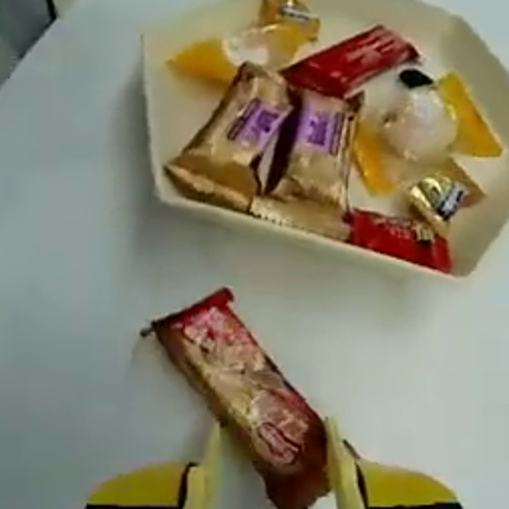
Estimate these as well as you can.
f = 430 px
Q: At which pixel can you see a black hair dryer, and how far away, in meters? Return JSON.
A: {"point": null, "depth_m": null}
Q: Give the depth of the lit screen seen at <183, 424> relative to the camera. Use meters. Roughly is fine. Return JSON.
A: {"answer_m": null}
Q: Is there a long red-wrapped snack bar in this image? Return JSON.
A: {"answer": true}
